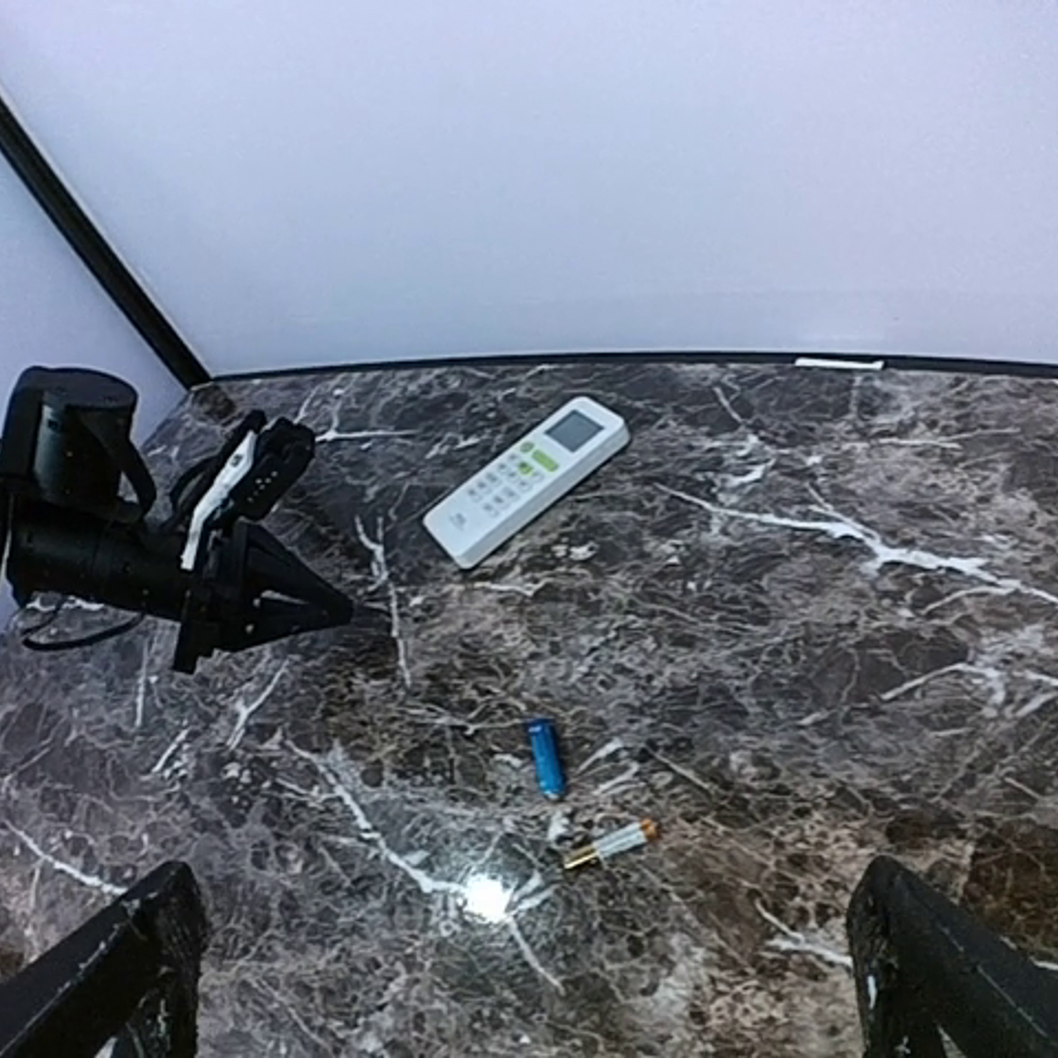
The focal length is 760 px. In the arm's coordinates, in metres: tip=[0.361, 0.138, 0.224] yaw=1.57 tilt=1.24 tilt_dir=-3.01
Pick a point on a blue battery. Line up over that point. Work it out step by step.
Blue battery: pixel (541, 728)
Where the gripper would land: (736, 1035)
Offset right in the picture ≈ -0.075 m
Offset up in the picture ≈ 0.154 m
Picture right, in the arm's axes = (cos(yaw), sin(yaw)) = (cos(1.57), sin(1.57)) = (0.001, 1.000)
Picture up, in the arm's axes = (-sin(yaw), cos(yaw)) = (-1.000, 0.001)
Move = offset right × picture right + offset up × picture up = -0.075 × (0.001, 1.000) + 0.154 × (-1.000, 0.001) = (-0.154, -0.075) m
Target = tip + move = (0.361, 0.138) + (-0.154, -0.075) = (0.207, 0.063) m
Length of the move = √((-0.154)² + (-0.075)²) = 0.171 m
Lined up already (within 0.02 m)? 0.171 ≥ 0.02, so no
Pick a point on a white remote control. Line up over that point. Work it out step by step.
White remote control: pixel (532, 474)
Where the gripper would land: (736, 1035)
Offset right in the picture ≈ -0.074 m
Offset up in the picture ≈ 0.328 m
Picture right, in the arm's axes = (cos(yaw), sin(yaw)) = (cos(1.57), sin(1.57)) = (0.001, 1.000)
Picture up, in the arm's axes = (-sin(yaw), cos(yaw)) = (-1.000, 0.001)
Move = offset right × picture right + offset up × picture up = -0.074 × (0.001, 1.000) + 0.328 × (-1.000, 0.001) = (-0.328, -0.074) m
Target = tip + move = (0.361, 0.138) + (-0.328, -0.074) = (0.033, 0.064) m
Length of the move = √((-0.328)² + (-0.074)²) = 0.336 m
Lined up already (within 0.02 m)? 0.336 ≥ 0.02, so no
